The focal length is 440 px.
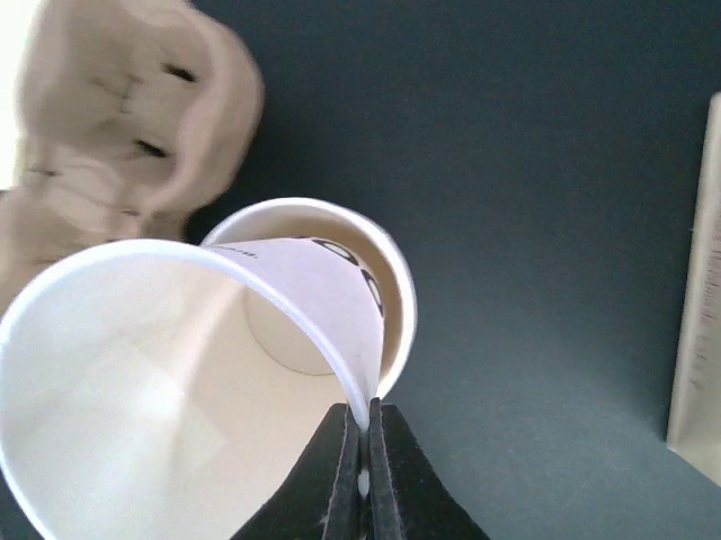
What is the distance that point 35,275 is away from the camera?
0.833 ft

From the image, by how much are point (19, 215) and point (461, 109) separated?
0.26 m

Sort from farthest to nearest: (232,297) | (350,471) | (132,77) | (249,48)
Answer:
1. (249,48)
2. (132,77)
3. (232,297)
4. (350,471)

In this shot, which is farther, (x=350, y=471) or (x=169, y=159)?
(x=169, y=159)

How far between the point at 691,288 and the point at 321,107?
0.809 ft

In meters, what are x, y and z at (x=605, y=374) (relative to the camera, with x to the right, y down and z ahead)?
(0.149, 0.062, 0.269)

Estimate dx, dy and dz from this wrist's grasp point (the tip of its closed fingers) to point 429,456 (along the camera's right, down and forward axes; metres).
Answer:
(0.044, 0.088, 0.195)

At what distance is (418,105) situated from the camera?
0.27 metres

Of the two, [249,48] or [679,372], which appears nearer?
[679,372]

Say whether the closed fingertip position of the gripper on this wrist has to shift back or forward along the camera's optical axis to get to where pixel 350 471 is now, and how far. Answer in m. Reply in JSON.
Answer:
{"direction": "back", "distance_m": 0.028}

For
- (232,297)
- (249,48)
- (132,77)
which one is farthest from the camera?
(249,48)

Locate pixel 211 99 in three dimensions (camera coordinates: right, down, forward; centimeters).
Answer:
(-7.2, -8.3, 21.1)

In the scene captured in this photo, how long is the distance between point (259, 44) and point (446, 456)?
0.29m

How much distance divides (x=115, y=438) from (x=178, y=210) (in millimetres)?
144

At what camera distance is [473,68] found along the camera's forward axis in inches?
10.48

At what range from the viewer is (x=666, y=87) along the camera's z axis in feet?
0.82

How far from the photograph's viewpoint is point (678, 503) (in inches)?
10.58

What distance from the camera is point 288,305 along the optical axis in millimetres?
84

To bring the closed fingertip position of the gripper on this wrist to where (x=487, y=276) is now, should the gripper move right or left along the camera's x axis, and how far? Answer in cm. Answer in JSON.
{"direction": "right", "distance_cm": 7.7}

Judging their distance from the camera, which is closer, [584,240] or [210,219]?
[584,240]

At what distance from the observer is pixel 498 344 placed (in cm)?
27.7

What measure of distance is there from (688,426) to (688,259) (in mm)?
95

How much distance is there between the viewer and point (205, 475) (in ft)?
0.44

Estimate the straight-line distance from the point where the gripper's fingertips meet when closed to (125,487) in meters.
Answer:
0.07

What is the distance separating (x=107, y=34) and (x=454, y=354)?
26.7cm

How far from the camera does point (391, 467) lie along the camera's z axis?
65 millimetres

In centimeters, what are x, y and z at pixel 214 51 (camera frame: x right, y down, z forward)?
(-7.0, -10.5, 20.7)
